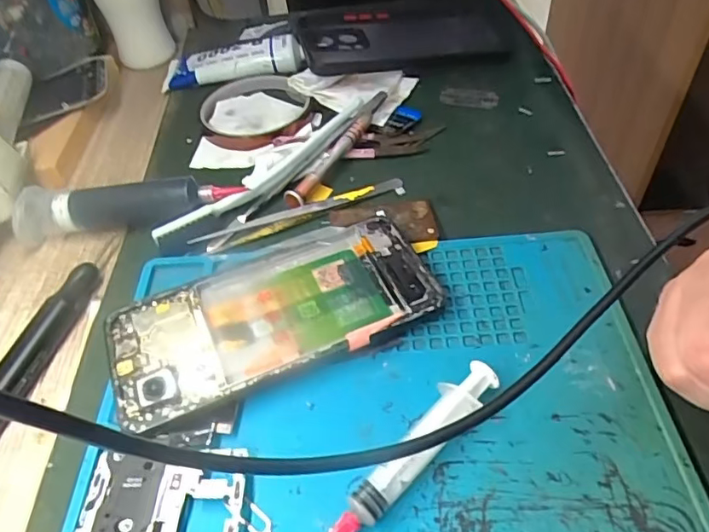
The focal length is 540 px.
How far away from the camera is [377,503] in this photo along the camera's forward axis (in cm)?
20.5

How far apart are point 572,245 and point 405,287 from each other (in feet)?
0.32

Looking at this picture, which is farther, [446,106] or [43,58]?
[43,58]

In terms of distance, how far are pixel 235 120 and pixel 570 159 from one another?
23.9 centimetres

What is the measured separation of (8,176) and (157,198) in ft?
0.30

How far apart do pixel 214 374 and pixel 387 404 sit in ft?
0.26

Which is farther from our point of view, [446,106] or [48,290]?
[446,106]

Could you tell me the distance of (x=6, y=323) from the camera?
0.979 ft

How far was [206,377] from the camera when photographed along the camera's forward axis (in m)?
0.25

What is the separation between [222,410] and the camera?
240mm

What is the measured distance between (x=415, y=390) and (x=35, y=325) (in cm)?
19.5

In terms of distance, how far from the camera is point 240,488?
217mm

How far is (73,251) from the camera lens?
333 millimetres

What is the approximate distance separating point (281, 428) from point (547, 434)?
0.11m

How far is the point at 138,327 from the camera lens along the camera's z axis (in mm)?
267

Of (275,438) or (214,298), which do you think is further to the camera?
(214,298)

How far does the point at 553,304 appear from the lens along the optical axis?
270 mm

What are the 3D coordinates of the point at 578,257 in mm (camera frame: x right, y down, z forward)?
(118, -5, 287)

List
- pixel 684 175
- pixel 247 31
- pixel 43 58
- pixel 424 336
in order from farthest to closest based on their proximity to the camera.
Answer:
pixel 684 175 → pixel 247 31 → pixel 43 58 → pixel 424 336

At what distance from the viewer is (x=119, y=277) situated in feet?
1.02

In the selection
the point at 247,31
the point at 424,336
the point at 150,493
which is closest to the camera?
the point at 150,493

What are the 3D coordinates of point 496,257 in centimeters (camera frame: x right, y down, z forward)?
(7.6, -0.4, 29.3)

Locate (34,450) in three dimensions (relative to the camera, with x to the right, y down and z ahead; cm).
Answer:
(-14.6, 8.4, 24.5)
